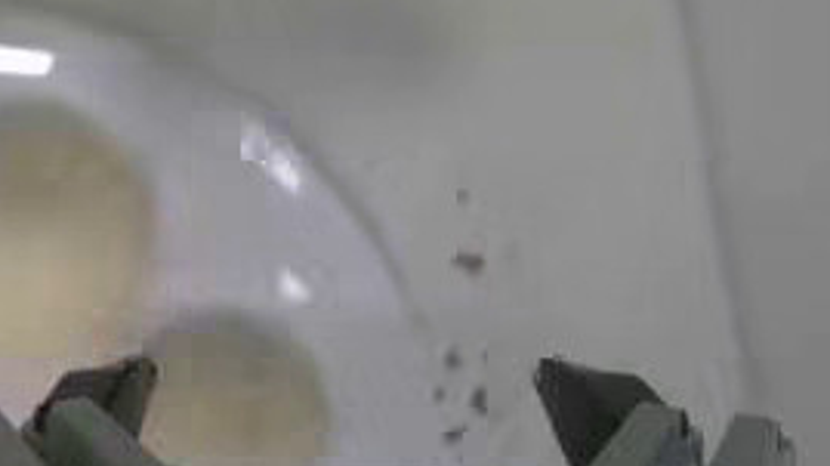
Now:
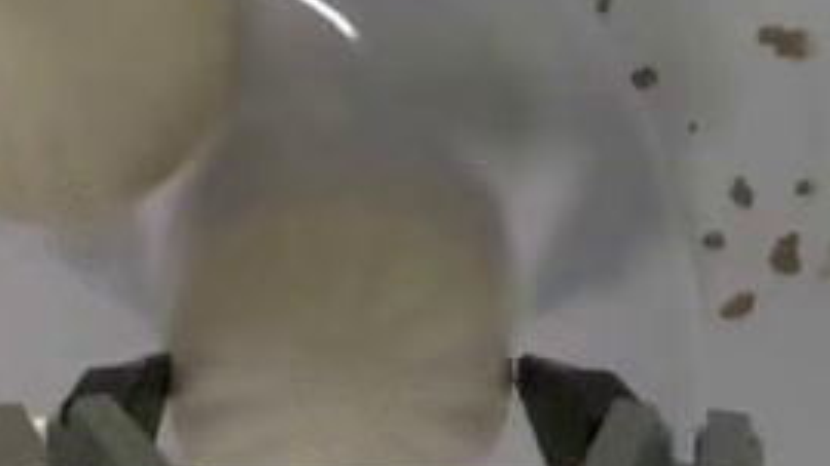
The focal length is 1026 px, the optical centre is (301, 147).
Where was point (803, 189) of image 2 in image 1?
[491, 356]
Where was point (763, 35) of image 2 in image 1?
[461, 256]
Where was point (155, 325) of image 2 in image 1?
hidden
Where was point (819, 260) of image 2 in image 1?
[503, 403]
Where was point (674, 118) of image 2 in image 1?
[412, 308]
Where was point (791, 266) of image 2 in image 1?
[488, 408]
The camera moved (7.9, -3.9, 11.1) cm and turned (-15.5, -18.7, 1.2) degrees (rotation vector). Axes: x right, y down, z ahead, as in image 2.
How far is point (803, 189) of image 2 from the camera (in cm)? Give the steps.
In image 1: (491, 356)
Lens distortion: small
Without the rotation = (491, 356) rotated by (15.5, 18.7, -1.2) degrees = (870, 73)
Shift in y = 73 − 189 = -116 px
Pixels from centre = 73 − 147 = -74 px
Depth = (focal length × move down − pixels from centre × move ahead) ÷ shift = (1026 × (-3.9) − (-74) × 11.1) ÷ (-116) = (-4001.4 − (-821.4)) ÷ (-116) = -3180 ÷ (-116) = 27.4 cm
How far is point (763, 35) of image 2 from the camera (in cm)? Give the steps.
In image 1: (461, 256)
Lens distortion: small
Without the rotation = (461, 256) rotated by (15.5, 18.7, -1.2) degrees = (841, -37)
Shift in x = 841 − 763 = 78 px
Pixels from centre = 841 − 301 = 540 px
Depth = (focal length × move right − pixels from centre × move ahead) ÷ shift = (1026 × 7.9 − 540 × 11.1) ÷ 78 = (8105.4 − 5994) ÷ 78 = 2111.4 ÷ 78 = 27.1 cm
